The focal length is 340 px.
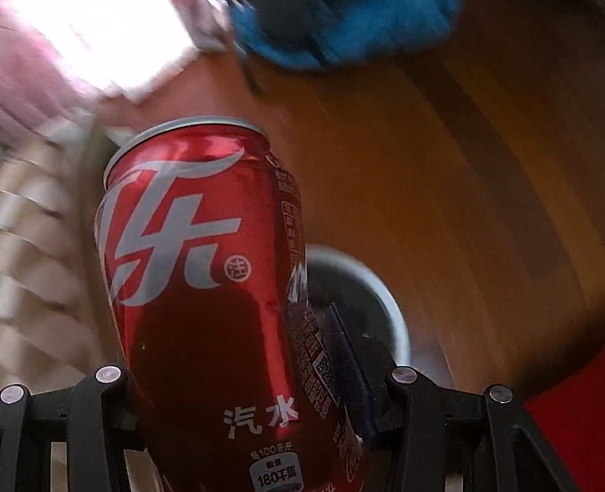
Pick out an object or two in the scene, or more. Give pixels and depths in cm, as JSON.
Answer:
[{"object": "trash bin", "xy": [391, 305], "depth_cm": 36.3}, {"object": "red soda can", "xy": [202, 287], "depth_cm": 7.5}, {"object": "wooden floor", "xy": [478, 178], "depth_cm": 66.2}]

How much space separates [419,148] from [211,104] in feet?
1.804

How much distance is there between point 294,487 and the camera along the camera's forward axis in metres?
0.070

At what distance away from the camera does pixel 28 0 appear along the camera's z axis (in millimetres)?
481

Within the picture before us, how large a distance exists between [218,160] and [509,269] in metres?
0.683

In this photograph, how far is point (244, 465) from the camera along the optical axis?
0.067 metres

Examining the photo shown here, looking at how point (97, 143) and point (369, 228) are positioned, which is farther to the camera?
point (369, 228)

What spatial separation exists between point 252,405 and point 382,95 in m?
0.824

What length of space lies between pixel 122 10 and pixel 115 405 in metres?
0.957

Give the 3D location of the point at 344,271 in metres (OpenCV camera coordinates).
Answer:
(0.049, 0.030, 0.393)

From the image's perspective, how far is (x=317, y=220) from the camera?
69.4 cm

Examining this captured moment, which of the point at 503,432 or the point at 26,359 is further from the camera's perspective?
the point at 26,359

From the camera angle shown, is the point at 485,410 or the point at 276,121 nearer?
the point at 485,410

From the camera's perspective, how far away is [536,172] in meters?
0.640

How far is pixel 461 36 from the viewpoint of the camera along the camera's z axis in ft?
2.563

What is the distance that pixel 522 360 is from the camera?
54.1 centimetres

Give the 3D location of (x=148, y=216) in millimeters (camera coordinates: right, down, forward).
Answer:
(-38, -7, 78)

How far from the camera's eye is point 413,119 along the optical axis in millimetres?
728
